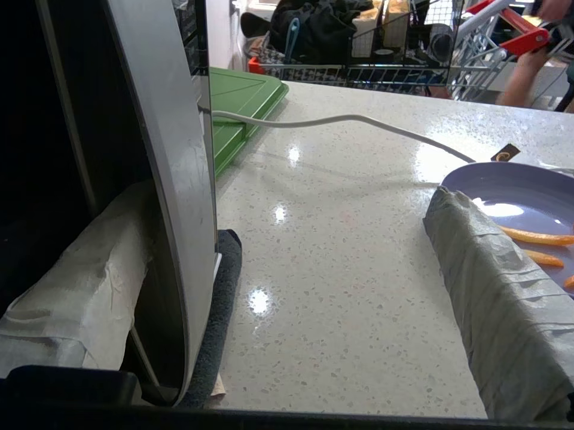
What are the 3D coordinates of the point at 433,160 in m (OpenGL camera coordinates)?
(0.179, 0.067, -0.492)

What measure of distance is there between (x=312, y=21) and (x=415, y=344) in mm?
950

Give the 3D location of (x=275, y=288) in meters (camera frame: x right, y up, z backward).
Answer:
(-0.010, -0.060, -0.311)

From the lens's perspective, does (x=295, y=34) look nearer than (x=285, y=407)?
No

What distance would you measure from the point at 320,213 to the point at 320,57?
77.7cm

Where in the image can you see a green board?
[238, 101]

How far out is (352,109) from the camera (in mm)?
597

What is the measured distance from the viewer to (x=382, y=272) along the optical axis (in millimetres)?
336

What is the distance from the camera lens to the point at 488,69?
1.000 m

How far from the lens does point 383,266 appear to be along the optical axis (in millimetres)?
341

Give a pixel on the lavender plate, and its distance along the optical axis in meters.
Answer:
(525,190), 0.445 meters

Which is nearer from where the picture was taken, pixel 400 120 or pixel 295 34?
pixel 400 120

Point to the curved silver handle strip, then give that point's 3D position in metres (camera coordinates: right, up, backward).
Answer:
(166,178), at (-0.029, 0.009, -0.090)

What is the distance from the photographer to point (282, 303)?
300 mm

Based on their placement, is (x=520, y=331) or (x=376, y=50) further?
(x=376, y=50)

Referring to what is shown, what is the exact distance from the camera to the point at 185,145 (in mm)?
101

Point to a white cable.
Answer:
(353,118)

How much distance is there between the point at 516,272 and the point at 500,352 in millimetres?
19

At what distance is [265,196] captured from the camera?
406 millimetres

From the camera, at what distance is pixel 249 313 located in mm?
291

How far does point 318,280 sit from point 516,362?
0.245 m
